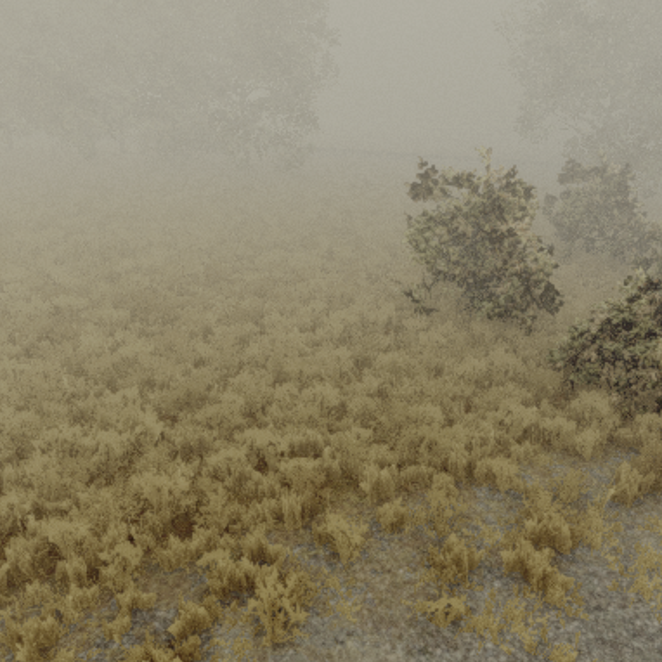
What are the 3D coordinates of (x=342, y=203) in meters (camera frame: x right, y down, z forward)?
(0.63, -5.72, 25.51)

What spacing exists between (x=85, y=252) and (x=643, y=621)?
1509 centimetres

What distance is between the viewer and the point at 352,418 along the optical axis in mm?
8848

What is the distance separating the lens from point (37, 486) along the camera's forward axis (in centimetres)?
674

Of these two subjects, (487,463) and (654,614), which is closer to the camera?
(654,614)

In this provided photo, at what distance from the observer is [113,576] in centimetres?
552

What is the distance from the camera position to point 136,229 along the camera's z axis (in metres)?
19.4

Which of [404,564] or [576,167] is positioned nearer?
[404,564]

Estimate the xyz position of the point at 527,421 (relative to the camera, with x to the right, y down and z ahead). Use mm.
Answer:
(3163, 1468, 8563)

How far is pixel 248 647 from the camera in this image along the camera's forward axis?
4992 mm

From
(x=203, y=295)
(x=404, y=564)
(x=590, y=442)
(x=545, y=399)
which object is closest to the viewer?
(x=404, y=564)

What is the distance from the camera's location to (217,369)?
1042 centimetres

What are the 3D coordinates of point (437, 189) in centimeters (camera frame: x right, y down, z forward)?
(235, -302, 1197)

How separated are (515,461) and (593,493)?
112 centimetres

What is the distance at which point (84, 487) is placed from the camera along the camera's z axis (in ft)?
22.5

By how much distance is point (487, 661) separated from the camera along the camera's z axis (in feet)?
16.2

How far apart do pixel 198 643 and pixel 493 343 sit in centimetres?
859

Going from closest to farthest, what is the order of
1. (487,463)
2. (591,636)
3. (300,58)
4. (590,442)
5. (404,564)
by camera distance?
(591,636) < (404,564) < (487,463) < (590,442) < (300,58)

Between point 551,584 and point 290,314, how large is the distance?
28.4 feet

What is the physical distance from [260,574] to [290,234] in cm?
1561

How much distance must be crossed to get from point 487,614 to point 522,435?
3.93 m

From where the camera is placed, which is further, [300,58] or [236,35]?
[236,35]
